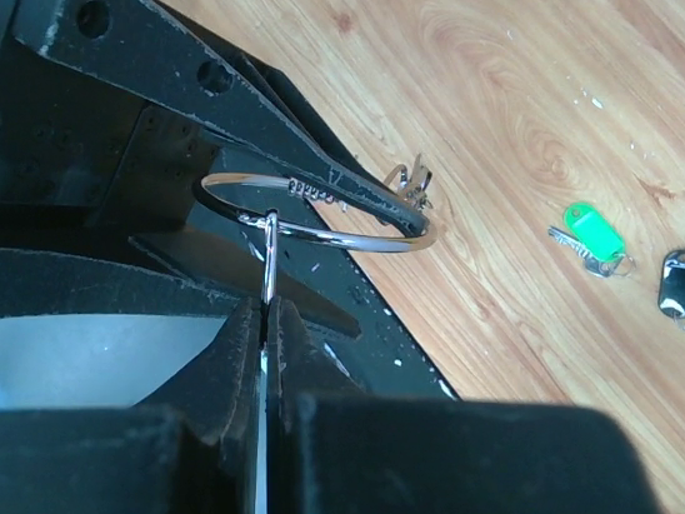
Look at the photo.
depth from camera for the green-headed key at x=593, y=225
Give it in cm. -> Looks like 41.5 centimetres.
Depth-wise, how much farther is point x=43, y=385 than point x=104, y=10? Give it in cm. -> Point x=43, y=385 is 46.5 centimetres farther back.
I'm trying to figure out if point x=286, y=322 or point x=636, y=171 is closer to the camera. Which? -> Point x=286, y=322 is in front.
Of point x=141, y=111 and point x=401, y=309, is the latter farther from the camera? True or false? -> true
Find the distance between point x=286, y=322 and the green-headed key at x=593, y=225. Give it in cm. -> It's about 35.7 centimetres.
Say the depth of point x=369, y=422. Give it in cm. -> It's about 3.4 centimetres away.
distance point x=401, y=309 and point x=141, y=111
Give it in cm. -> Somewhere around 34.5 centimetres.
